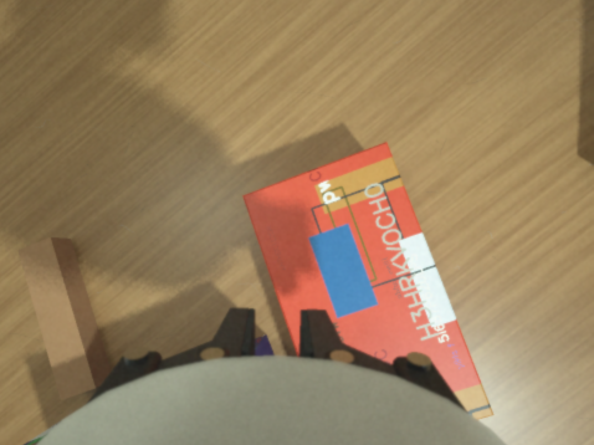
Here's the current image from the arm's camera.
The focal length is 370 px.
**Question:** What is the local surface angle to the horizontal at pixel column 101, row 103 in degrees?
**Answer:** ~0°

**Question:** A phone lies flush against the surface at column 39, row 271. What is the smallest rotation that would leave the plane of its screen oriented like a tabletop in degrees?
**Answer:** ~0°

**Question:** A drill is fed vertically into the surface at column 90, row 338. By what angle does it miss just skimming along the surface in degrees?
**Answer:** ~0°

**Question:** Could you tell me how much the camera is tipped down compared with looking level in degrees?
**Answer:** ~84°

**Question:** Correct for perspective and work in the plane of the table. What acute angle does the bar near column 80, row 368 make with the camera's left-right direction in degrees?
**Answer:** ~70°

